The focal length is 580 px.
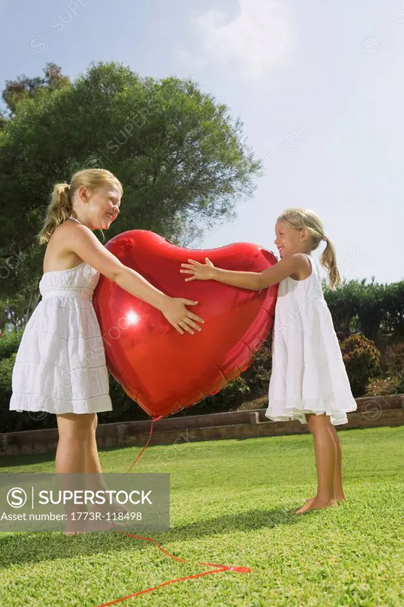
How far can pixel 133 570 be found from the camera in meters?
2.45

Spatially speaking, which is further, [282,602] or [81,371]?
[81,371]

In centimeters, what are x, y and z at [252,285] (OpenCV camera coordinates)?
(30, -11, 337)

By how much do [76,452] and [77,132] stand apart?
12568 millimetres

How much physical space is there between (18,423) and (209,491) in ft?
21.3

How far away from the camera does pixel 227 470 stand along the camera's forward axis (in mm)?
6906

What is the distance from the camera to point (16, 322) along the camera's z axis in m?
35.1

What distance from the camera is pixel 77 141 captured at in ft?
47.9

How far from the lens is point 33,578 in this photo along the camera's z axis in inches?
97.2

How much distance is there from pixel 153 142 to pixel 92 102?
1879 millimetres

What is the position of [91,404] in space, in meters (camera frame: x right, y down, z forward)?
(-0.63, 0.57, 3.28)

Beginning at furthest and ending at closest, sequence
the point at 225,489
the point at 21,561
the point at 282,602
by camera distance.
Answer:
the point at 225,489
the point at 21,561
the point at 282,602

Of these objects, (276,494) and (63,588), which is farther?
(276,494)

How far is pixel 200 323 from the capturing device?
3262 millimetres

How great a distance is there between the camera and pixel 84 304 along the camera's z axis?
3.43 m

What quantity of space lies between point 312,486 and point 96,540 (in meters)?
2.44

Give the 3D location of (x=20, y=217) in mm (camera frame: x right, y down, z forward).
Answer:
(-4942, -2340, 15651)

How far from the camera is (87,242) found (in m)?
3.37

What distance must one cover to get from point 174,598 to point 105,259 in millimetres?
1881

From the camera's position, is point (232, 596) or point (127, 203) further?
point (127, 203)

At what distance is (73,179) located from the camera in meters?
3.66

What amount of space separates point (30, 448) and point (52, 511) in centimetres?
598

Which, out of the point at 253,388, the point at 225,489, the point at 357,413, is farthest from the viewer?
the point at 253,388
